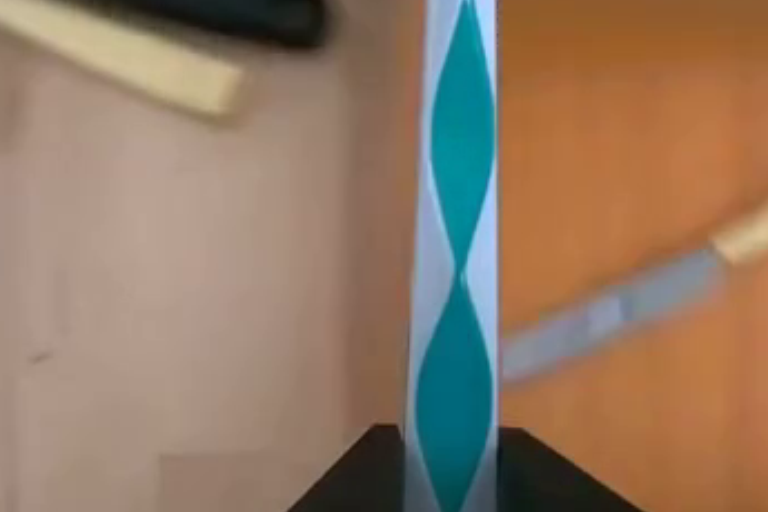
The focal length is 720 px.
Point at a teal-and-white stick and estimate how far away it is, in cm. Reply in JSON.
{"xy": [455, 263], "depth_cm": 9.7}
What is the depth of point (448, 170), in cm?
9.6
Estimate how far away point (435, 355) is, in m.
0.10
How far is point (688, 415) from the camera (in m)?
0.26
